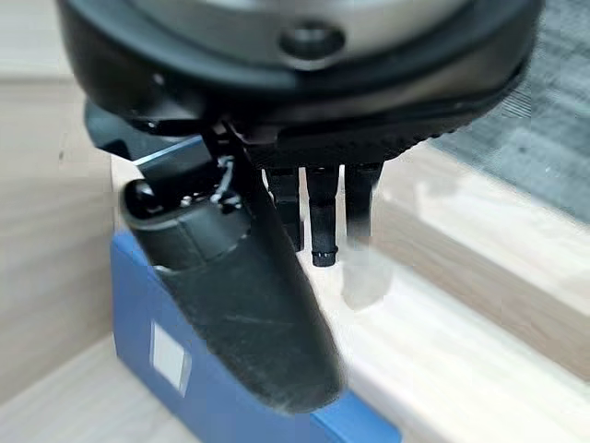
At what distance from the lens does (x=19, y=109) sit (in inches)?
8.01

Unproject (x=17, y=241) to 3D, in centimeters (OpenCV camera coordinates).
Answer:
(-24.7, 0.9, 25.3)

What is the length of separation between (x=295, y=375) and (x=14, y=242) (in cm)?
30.4

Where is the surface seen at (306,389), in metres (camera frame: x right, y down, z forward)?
(0.004, 0.047, 0.084)

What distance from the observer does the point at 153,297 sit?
31.1 centimetres

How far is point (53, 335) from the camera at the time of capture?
34.4 centimetres

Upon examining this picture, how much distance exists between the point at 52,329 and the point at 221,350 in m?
0.39

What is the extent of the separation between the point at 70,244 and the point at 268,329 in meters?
0.32

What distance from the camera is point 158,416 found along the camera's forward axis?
36.5 cm

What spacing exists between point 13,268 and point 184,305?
310 mm

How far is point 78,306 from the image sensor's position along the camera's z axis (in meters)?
0.35

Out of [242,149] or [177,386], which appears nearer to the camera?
[242,149]

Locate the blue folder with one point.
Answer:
[199,382]

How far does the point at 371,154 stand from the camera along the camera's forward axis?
71mm

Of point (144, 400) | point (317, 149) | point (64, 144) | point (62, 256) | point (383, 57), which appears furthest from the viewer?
point (144, 400)

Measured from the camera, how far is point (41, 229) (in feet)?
0.87

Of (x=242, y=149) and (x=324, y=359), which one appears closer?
(x=242, y=149)

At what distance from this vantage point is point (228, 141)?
6.0cm
